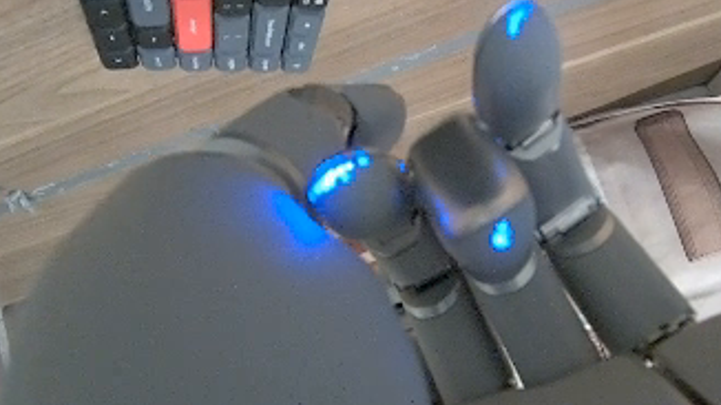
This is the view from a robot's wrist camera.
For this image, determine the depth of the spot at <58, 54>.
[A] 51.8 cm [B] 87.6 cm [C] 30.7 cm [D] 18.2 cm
[C]
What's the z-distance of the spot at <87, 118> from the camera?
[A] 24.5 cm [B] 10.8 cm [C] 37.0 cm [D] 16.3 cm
[C]
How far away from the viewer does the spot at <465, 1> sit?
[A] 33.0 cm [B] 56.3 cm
[A]
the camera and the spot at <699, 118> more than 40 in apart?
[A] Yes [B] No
[B]
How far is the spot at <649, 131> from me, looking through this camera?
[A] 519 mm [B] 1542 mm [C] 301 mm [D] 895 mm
[A]
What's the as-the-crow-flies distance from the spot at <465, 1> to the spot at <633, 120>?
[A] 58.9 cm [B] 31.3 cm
[B]
